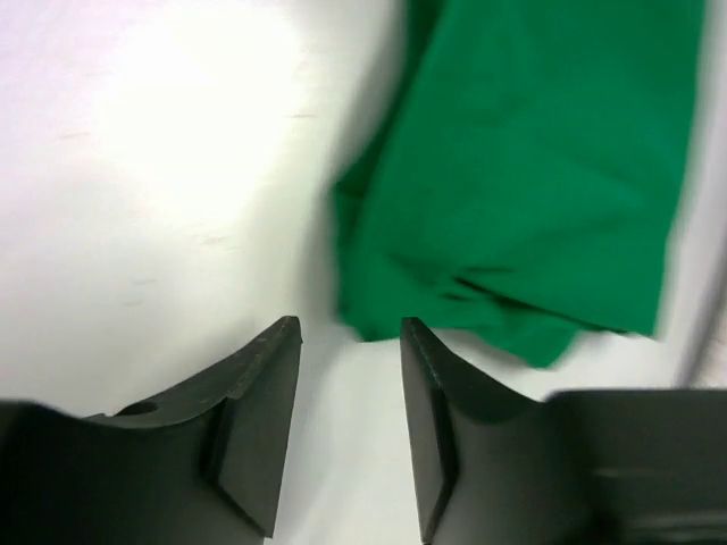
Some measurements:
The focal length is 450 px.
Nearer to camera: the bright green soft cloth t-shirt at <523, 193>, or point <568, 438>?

point <568, 438>

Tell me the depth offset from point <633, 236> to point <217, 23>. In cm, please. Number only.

-6.6

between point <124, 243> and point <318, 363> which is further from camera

point <318, 363>

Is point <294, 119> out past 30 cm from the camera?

No

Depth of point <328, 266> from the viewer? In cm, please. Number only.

19.0

